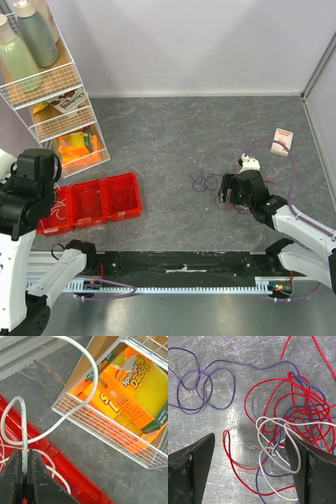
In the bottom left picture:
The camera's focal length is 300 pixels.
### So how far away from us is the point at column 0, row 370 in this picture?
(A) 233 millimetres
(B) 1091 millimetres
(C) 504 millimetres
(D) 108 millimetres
C

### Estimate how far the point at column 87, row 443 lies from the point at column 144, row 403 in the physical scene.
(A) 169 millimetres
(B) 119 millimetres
B

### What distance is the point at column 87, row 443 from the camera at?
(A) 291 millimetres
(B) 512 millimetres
B

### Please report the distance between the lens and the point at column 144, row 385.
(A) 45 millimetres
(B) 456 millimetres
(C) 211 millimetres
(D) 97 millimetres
B

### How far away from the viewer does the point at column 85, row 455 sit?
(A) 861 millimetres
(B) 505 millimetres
B

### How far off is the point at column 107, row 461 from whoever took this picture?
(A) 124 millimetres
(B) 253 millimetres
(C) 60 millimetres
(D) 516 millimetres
D

